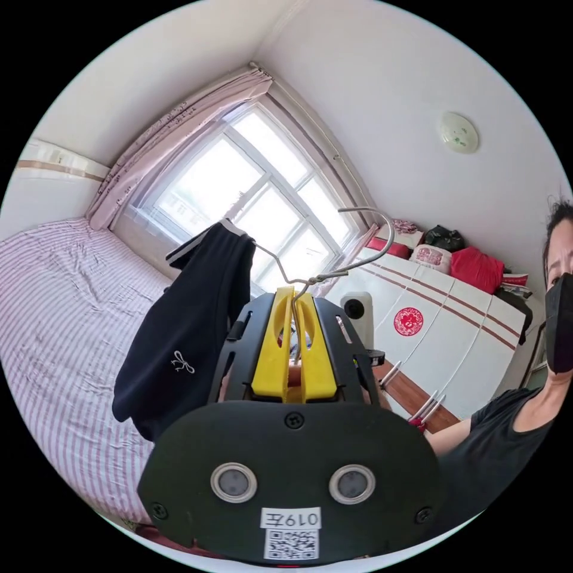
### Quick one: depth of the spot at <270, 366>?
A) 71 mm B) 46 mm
A)

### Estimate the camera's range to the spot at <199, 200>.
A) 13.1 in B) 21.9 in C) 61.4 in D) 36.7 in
C)

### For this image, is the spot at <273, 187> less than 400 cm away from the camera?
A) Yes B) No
A)

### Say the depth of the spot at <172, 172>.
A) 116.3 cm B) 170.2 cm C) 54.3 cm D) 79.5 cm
A)

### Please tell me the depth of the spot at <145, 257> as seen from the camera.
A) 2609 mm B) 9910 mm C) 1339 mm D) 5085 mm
C)

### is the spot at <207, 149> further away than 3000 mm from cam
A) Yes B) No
B)

